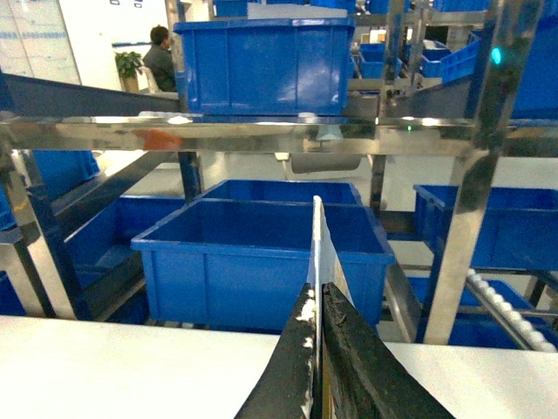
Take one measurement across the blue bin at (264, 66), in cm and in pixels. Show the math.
Physical span ≈ 31.3 cm
Endpoints: (186, 66), (346, 66)
Span in the image = 346 − 186 = 160 px
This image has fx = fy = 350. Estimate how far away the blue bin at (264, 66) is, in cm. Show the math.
Depth = focal length × physical span ÷ span in the image = 350 × 31.3 ÷ 160 = 68.5 cm
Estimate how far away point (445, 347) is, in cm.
54.4
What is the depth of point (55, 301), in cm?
61.4
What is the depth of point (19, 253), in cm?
57.5
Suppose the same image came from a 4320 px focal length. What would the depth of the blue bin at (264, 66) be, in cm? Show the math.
Depth = focal length × physical span ÷ span in the image = 4320 × 31.3 ÷ 160 = 845.1 cm
